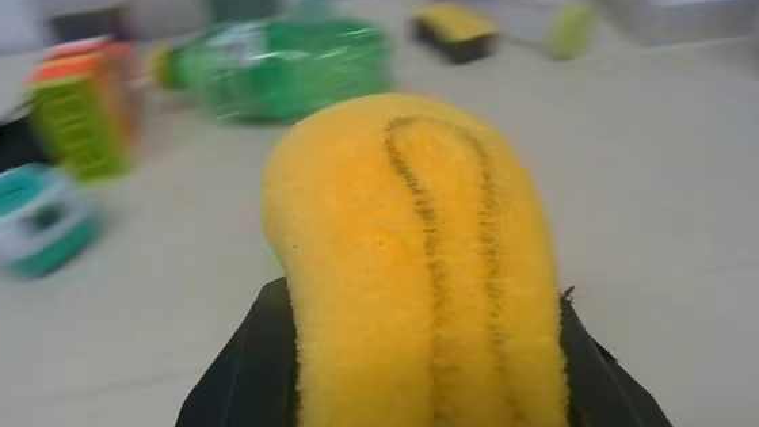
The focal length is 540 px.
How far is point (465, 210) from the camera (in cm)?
6.9
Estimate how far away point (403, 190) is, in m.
0.07
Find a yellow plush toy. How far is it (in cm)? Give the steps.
Position in the image: (405, 220)
Opposite edges: (297, 338), (558, 321)
Size in pixels = √((558 − 297)² + (338 − 321)²) = 262 px
Actual size ≈ 3.3 cm
Depth = focal length × actual size / size in pixels = 540 × 3.3 / 262 = 6.8 cm
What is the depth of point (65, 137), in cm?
32.5
